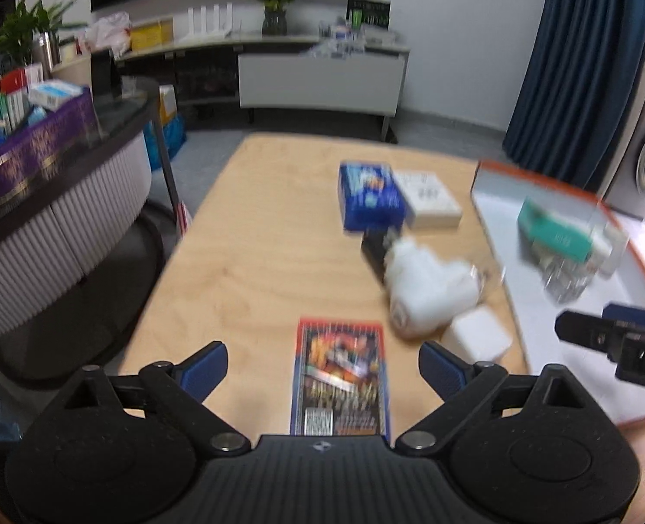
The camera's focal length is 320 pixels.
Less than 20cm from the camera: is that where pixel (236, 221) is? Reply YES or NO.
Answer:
NO
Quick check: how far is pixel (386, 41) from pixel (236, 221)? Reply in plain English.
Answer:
It's about 127cm.
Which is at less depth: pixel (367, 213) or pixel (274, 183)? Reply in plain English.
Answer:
That would be pixel (367, 213).
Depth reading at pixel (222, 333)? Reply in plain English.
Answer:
Around 23cm.
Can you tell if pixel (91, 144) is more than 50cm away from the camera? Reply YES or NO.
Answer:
NO
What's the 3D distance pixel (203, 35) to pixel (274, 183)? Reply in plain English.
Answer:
It's about 135cm.
